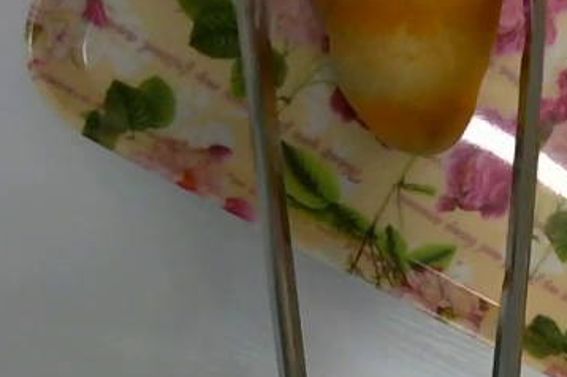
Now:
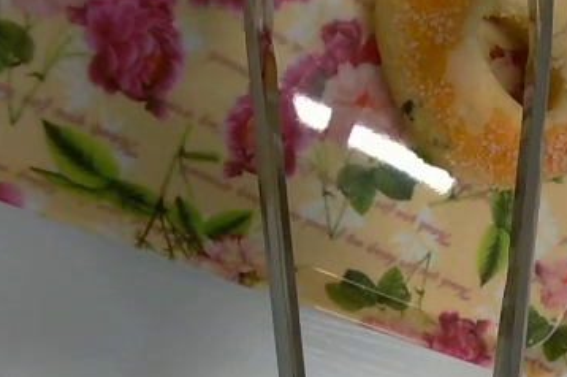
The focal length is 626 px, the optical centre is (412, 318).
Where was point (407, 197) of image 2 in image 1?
out of view
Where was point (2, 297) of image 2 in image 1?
[214, 301]
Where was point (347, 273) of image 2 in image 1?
[536, 318]
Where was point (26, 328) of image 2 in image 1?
[229, 332]
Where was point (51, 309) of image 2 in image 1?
[254, 318]
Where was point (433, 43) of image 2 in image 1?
out of view
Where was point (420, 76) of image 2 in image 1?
out of view
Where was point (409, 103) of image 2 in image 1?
out of view
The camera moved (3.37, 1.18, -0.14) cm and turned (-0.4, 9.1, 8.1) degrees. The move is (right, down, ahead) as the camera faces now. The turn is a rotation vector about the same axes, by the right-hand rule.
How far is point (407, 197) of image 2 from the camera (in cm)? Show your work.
In image 1: out of view, so can't triangulate
Estimated depth ≈ 23.6 cm
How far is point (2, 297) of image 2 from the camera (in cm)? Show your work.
In image 1: (214, 301)
Lens distortion: too large to triangulate
Estimated depth ≈ 20.6 cm
